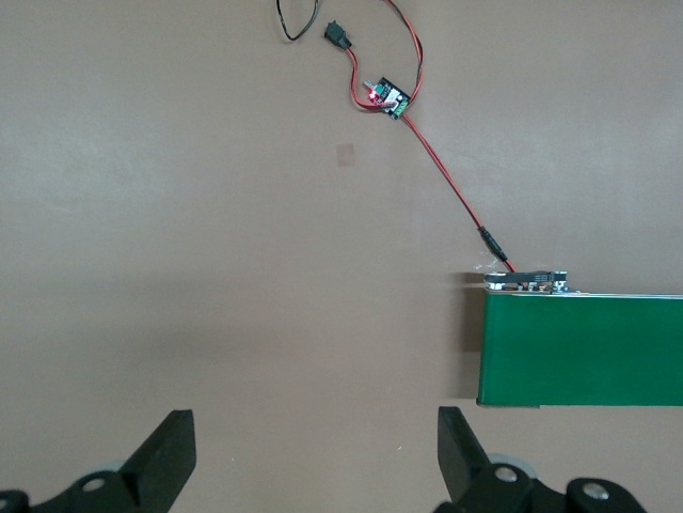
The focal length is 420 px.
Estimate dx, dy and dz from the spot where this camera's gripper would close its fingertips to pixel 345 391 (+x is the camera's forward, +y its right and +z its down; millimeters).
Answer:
(444, 11, 130)

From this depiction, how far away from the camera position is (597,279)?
1.975ft

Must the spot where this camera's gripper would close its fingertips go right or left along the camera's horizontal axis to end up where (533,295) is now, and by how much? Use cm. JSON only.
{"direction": "right", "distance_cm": 25.2}

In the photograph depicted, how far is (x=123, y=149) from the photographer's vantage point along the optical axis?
55.8 centimetres

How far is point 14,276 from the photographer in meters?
0.57

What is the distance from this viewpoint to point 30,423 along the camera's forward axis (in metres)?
0.59

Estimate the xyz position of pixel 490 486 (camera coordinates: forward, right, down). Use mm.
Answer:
(100, 35, 55)

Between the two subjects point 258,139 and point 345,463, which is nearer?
point 258,139

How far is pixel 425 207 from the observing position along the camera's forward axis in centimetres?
58.1

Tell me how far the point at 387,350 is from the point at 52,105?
0.57m

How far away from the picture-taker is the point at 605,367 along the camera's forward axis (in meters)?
0.54

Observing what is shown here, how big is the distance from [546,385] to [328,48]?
21.04 inches

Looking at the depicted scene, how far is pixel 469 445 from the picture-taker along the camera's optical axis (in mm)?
120

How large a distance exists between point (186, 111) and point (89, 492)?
545 mm

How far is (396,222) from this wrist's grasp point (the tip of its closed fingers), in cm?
44.2

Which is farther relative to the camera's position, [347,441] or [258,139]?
[347,441]

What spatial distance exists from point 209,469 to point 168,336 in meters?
0.21

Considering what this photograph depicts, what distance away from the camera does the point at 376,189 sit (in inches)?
22.69

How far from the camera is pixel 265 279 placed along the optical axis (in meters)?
0.58

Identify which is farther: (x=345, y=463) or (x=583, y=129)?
(x=345, y=463)

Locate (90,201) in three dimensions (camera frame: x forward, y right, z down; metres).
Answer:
(0.564, -0.350, -0.082)

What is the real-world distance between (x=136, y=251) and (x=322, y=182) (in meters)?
0.28

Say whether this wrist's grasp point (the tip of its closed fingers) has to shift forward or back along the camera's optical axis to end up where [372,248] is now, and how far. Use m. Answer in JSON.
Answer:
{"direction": "forward", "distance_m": 0.421}

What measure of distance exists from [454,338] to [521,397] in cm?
11.7

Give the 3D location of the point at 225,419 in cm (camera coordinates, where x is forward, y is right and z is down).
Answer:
(60.6, -17.6, 23.3)
